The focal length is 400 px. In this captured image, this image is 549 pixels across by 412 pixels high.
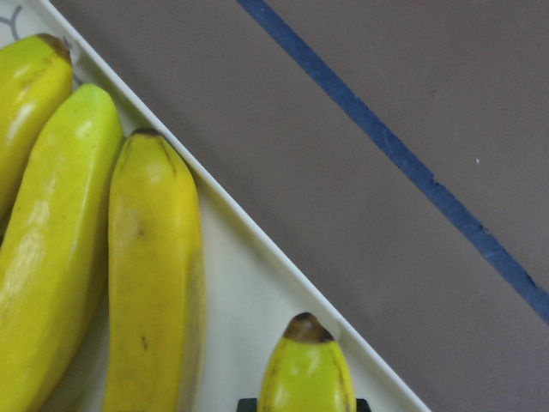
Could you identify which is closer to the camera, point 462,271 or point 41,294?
point 41,294

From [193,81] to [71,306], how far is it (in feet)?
0.37

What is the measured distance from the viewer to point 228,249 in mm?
182

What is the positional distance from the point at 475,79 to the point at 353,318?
0.13m

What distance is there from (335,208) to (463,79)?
0.288 feet

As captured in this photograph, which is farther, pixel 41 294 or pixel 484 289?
pixel 484 289

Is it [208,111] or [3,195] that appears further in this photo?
[208,111]

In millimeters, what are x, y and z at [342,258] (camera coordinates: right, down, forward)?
(31, 23, 184)

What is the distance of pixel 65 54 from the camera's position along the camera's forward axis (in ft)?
0.56

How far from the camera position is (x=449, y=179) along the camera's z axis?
0.19m

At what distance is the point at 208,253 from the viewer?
0.18m

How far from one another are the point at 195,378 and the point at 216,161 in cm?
9.4

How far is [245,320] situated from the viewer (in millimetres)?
180

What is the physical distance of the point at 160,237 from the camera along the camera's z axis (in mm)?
149

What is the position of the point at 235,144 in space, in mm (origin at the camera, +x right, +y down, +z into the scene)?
(-19, -30, 188)

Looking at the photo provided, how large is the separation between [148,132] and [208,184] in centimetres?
3.4

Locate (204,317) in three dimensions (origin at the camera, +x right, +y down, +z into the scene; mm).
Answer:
(-30, 47, 172)

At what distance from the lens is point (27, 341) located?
0.484 ft

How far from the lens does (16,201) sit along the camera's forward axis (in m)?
0.15

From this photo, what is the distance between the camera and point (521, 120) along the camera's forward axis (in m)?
0.19

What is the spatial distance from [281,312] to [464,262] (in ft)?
0.29
